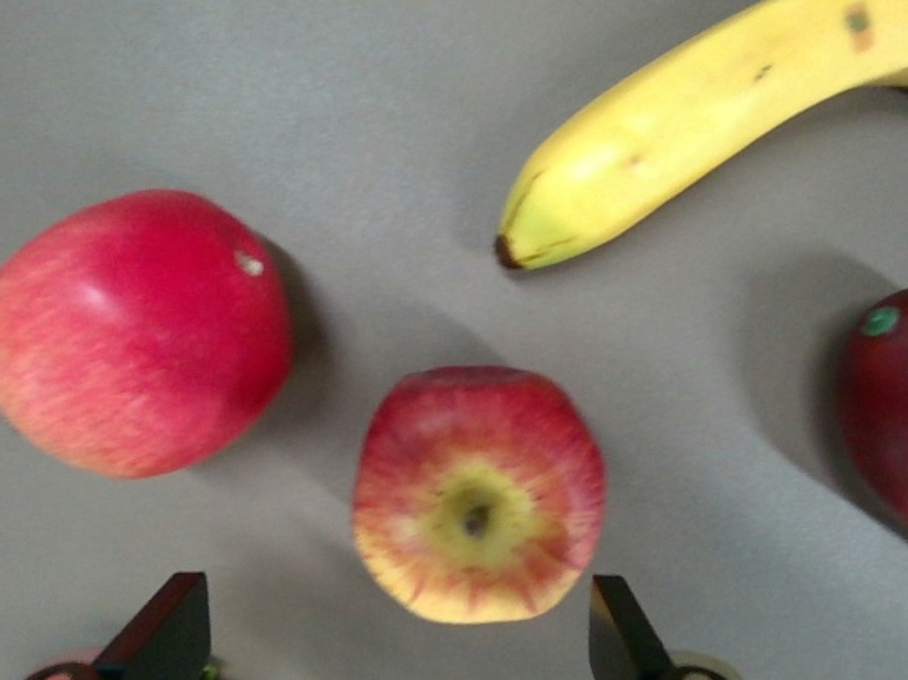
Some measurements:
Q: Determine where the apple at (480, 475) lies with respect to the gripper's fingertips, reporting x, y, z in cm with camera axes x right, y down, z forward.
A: (2.0, -3.6, -1.0)
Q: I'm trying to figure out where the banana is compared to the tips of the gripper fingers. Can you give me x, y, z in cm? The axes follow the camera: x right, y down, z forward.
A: (12.2, -15.1, 0.1)
